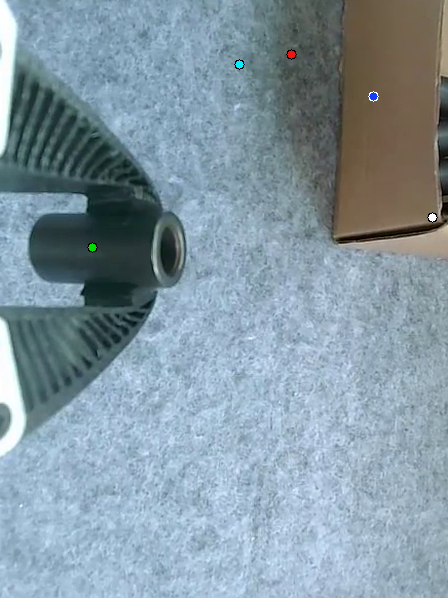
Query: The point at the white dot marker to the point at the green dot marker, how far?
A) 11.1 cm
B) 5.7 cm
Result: A
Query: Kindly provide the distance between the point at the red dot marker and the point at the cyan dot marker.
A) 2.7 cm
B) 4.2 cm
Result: A
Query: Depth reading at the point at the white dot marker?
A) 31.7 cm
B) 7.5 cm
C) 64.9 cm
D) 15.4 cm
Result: D
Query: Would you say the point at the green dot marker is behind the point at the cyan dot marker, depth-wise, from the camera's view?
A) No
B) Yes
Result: A
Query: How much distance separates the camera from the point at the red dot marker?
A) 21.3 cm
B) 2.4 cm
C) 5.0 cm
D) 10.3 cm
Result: A
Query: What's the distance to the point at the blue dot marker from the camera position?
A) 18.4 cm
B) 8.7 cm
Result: A
